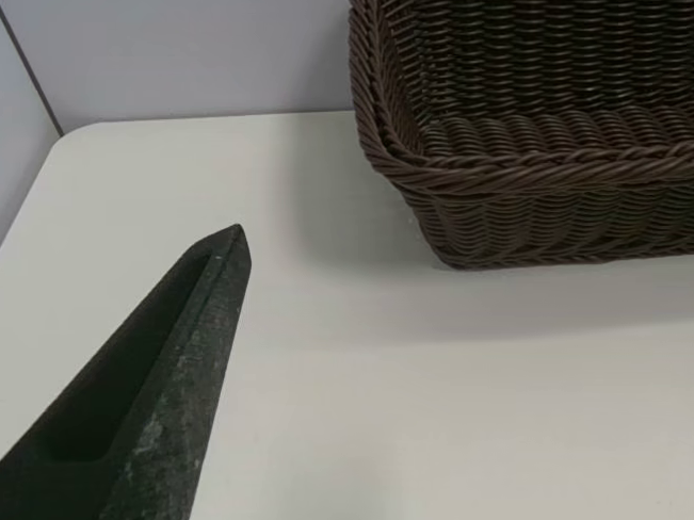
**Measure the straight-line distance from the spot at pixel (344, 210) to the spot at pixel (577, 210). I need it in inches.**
6.0 inches.

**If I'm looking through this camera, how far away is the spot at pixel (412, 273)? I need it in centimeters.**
38.9 centimeters.

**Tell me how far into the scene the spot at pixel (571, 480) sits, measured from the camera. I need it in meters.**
0.294 meters.

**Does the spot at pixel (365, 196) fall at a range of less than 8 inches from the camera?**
No.

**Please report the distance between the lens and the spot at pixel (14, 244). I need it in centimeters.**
44.5 centimeters.

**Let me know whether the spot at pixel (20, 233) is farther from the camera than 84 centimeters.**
No.

